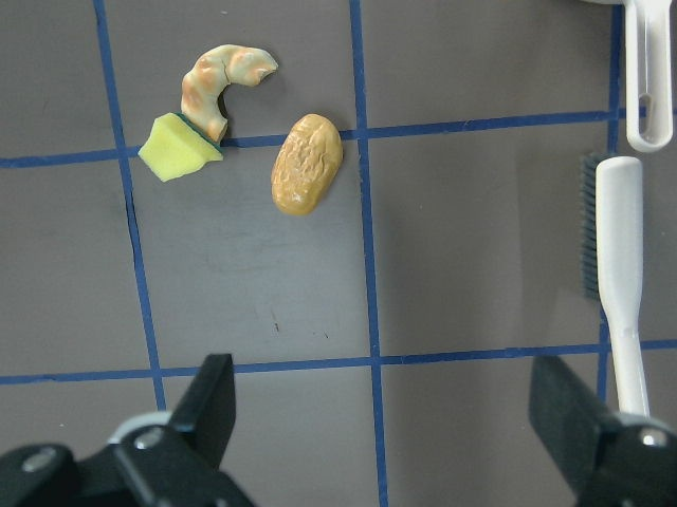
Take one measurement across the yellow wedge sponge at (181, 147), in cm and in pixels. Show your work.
Actual size ≈ 5.8 cm
Opposite edges: (157, 177), (196, 130)
Apparent size = √((196 − 157)² + (177 − 130)²) = 61 px
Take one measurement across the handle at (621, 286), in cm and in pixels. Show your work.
Actual size ≈ 3.7 cm
Opposite edges: (598, 287), (641, 286)
Apparent size = √((641 − 598)² + (287 − 286)²) = 43 px
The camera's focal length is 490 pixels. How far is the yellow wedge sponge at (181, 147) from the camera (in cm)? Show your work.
Distance = focal length × actual size ÷ apparent size = 490 × 5.8 ÷ 61 = 46.6 cm
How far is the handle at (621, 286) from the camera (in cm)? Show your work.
Distance = focal length × actual size ÷ apparent size = 490 × 3.7 ÷ 43 = 42.2 cm
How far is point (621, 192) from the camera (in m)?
0.425
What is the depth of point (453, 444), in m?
0.513
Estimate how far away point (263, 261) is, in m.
0.497
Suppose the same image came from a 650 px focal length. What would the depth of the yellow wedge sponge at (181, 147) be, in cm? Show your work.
Distance = focal length × actual size ÷ apparent size = 650 × 5.8 ÷ 61 = 61.8 cm
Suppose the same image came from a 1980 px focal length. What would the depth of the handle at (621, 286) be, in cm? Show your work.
Distance = focal length × actual size ÷ apparent size = 1980 × 3.7 ÷ 43 = 170.4 cm
